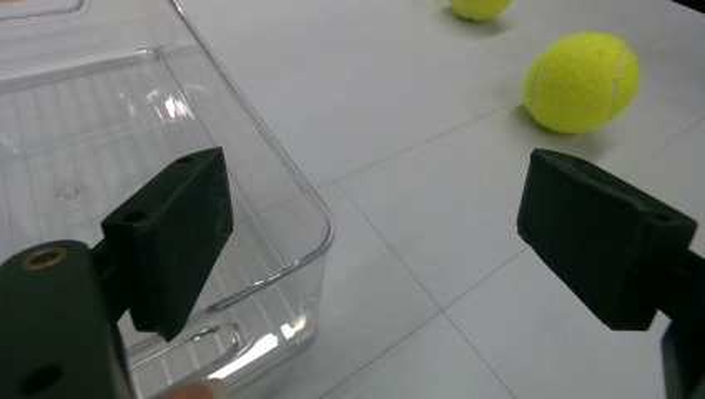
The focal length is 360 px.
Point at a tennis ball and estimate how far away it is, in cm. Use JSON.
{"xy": [581, 80], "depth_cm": 22.1}
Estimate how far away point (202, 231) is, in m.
0.085
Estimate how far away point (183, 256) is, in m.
0.077
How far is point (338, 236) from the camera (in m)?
0.186
